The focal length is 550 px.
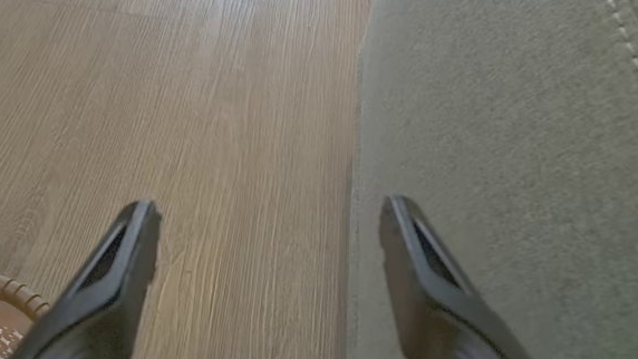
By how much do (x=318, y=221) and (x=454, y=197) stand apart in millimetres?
291

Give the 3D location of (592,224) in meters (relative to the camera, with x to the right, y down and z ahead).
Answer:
(0.069, 0.011, 0.150)

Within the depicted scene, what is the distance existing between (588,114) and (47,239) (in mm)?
416

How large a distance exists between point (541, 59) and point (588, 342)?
90 mm

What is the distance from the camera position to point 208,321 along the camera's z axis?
431mm

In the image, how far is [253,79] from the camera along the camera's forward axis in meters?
0.579

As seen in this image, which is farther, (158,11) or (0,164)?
(158,11)

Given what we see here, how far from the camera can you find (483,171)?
0.199m

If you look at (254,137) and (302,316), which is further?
(254,137)

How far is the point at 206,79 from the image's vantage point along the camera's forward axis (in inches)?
22.36

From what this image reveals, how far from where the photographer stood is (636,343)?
130mm

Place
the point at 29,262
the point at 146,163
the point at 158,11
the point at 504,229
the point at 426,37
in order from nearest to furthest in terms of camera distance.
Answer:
the point at 504,229 < the point at 426,37 < the point at 29,262 < the point at 146,163 < the point at 158,11

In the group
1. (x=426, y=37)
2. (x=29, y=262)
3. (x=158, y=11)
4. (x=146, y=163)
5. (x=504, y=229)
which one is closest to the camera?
(x=504, y=229)

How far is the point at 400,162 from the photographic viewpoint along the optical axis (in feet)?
0.886

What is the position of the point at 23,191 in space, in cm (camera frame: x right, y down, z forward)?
(-25.6, 1.2, 46.2)

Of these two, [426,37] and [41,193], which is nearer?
[426,37]

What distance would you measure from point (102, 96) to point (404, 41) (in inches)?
13.90

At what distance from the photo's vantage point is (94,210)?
464mm

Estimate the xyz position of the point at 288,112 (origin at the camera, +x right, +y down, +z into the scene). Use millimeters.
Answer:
(-31, -68, 561)

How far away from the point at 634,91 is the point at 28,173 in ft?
1.536

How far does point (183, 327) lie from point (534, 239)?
1.054 feet

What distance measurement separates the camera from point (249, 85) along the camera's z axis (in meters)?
0.572

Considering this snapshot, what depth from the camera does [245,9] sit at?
2.101ft
